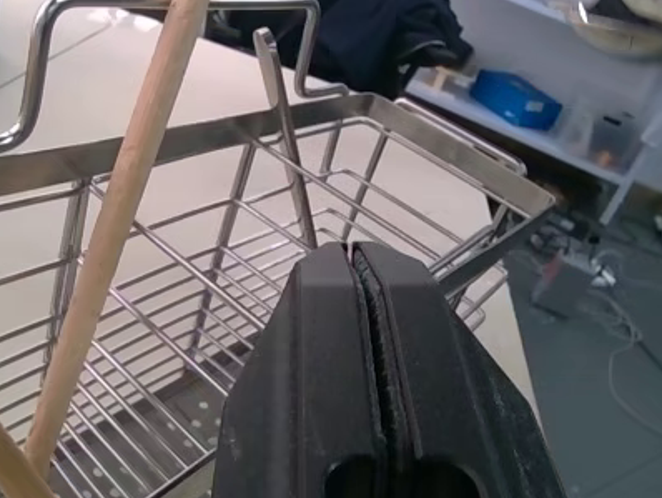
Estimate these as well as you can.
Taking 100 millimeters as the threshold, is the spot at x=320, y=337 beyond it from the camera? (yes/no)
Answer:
no
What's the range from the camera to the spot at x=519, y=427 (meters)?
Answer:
0.067 meters
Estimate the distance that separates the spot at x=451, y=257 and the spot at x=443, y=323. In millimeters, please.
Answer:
117 millimeters
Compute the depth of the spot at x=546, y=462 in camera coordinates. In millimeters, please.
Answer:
65 millimeters
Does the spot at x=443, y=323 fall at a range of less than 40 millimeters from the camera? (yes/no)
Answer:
no
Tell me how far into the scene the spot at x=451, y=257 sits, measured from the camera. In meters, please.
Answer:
0.190 meters
